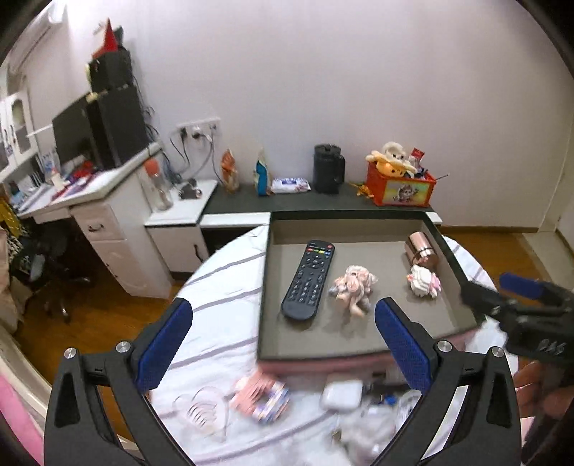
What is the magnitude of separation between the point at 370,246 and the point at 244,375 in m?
0.281

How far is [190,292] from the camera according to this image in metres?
0.306

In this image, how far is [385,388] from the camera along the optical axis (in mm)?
176

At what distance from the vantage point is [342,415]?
17.1cm

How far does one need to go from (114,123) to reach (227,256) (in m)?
0.900

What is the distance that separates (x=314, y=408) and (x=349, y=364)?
63 millimetres

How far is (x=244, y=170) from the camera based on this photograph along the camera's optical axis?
1.157 meters

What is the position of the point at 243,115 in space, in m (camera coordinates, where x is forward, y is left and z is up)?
(0.967, 0.190, 0.591)

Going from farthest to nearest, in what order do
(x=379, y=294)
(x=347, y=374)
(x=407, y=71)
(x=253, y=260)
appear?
(x=407, y=71) > (x=253, y=260) > (x=379, y=294) > (x=347, y=374)

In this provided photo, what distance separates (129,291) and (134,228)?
495 millimetres

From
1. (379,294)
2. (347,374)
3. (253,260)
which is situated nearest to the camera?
(347,374)

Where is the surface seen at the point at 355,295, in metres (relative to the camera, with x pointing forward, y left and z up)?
(0.244, -0.087, -0.070)

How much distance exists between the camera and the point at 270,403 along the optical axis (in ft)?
0.572

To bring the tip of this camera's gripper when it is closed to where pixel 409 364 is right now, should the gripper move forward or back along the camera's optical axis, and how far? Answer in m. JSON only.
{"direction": "back", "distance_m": 0.064}

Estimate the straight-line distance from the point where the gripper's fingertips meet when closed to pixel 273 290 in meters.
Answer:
0.167

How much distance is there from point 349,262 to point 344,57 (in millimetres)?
987

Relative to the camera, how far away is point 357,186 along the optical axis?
1.135m

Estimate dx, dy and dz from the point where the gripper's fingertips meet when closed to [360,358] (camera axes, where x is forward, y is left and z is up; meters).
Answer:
(0.052, -0.078, -0.086)

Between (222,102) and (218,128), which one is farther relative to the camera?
(218,128)

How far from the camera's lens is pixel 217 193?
113.4cm

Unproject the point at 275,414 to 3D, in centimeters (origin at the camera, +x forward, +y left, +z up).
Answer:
(16.6, 0.6, -17.8)

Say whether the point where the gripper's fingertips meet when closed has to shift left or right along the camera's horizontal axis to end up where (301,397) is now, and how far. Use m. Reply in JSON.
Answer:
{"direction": "right", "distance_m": 0.022}

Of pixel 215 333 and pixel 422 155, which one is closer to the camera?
pixel 215 333

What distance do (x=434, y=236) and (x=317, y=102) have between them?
888 millimetres

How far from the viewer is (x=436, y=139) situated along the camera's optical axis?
960 mm

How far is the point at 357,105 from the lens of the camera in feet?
2.978
